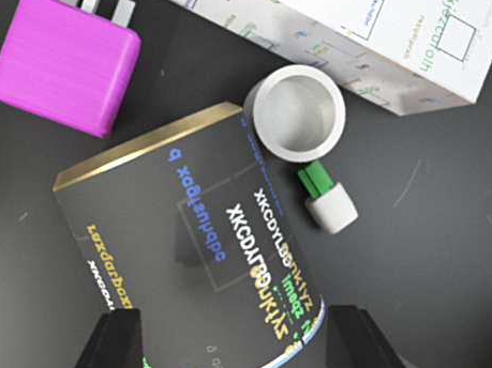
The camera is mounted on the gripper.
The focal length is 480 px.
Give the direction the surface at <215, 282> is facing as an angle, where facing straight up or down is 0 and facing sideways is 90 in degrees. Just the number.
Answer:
1
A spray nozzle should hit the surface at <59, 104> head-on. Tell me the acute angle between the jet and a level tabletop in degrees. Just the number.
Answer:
90
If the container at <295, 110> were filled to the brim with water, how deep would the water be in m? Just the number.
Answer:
0.016
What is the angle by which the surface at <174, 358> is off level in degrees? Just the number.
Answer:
37
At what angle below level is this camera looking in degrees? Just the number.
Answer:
75
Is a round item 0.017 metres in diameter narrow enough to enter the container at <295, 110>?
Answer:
yep
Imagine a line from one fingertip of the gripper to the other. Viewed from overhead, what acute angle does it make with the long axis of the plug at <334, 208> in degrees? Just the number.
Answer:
57
